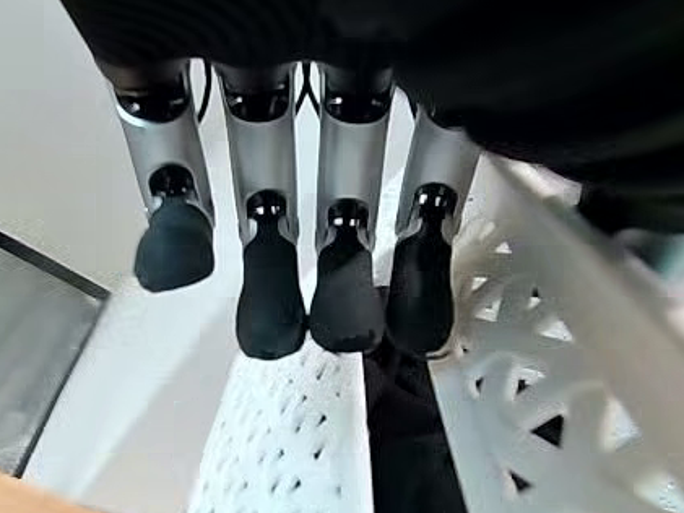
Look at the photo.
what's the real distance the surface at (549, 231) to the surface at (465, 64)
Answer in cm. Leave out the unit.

4.9

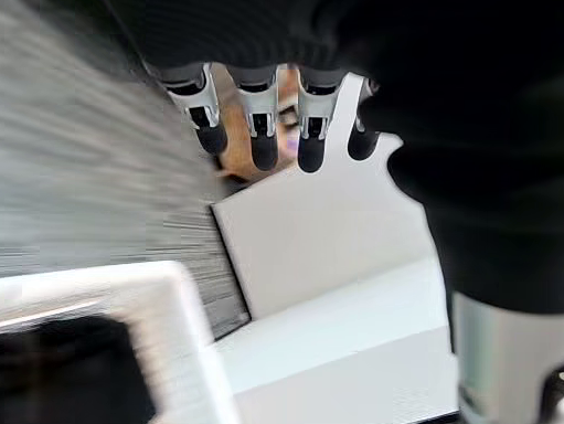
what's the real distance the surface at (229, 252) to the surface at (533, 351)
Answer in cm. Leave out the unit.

161.5

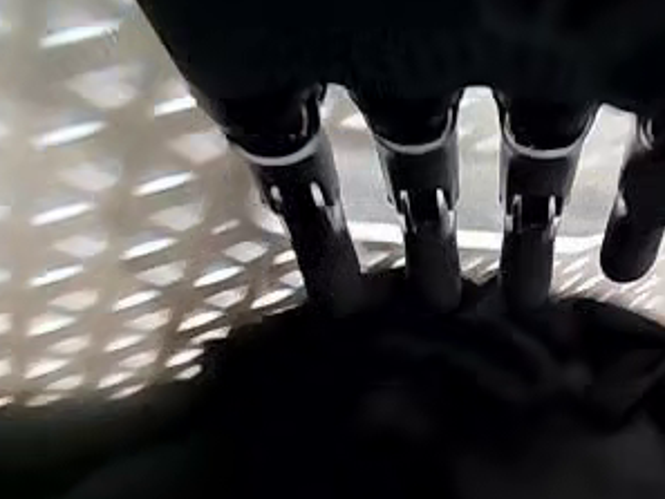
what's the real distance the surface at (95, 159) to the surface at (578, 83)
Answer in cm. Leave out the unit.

13.1

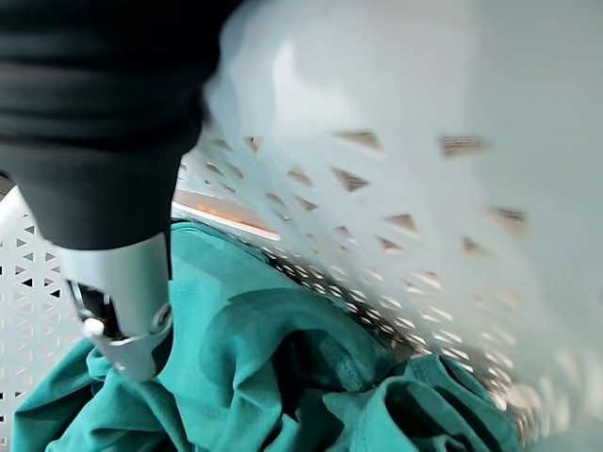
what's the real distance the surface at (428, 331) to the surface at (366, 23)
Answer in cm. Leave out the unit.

13.0

